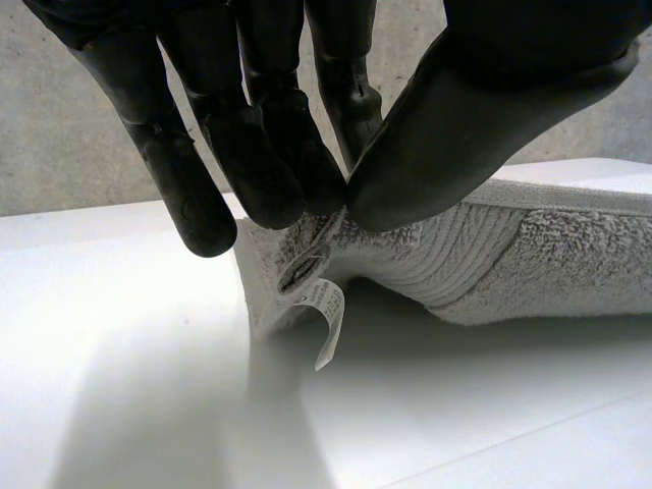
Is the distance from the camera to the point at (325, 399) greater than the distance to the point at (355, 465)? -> yes
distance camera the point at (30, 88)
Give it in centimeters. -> 50.9
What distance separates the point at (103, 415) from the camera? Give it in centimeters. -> 20.0
